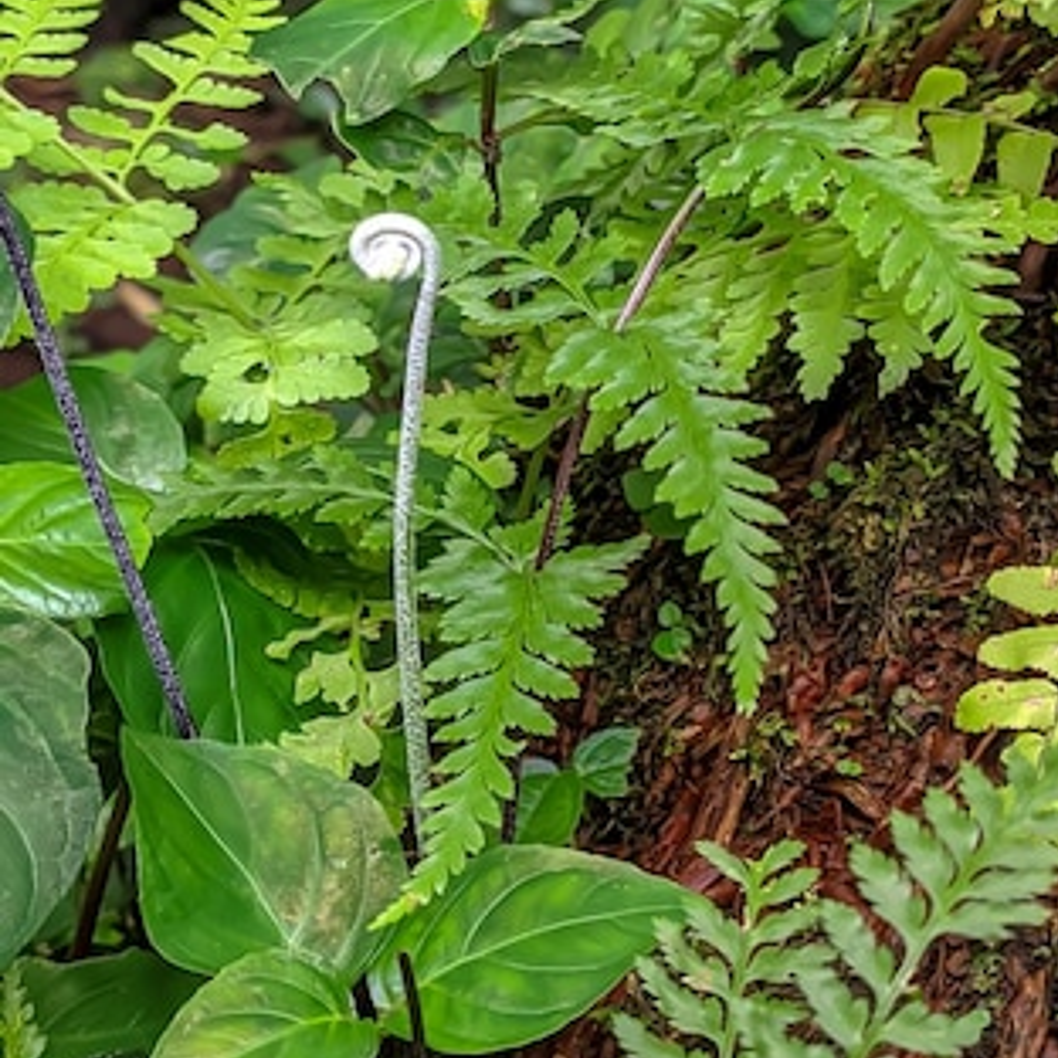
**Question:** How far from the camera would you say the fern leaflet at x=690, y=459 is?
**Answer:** 664 mm

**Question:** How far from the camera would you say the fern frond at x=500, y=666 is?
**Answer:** 664 mm

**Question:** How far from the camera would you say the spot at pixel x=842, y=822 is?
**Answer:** 693 mm

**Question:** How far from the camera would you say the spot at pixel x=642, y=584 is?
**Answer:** 771 mm

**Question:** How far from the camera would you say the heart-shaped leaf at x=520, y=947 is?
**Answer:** 649 mm

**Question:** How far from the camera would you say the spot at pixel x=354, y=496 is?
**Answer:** 733 mm

